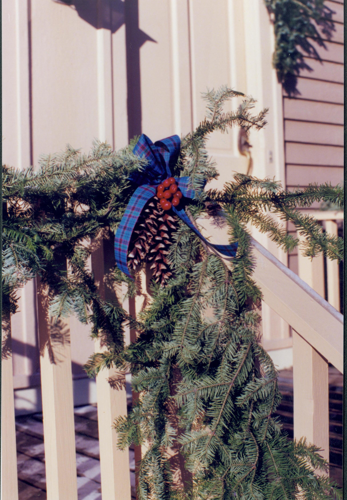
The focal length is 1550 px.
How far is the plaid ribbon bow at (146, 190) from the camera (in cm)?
232.1
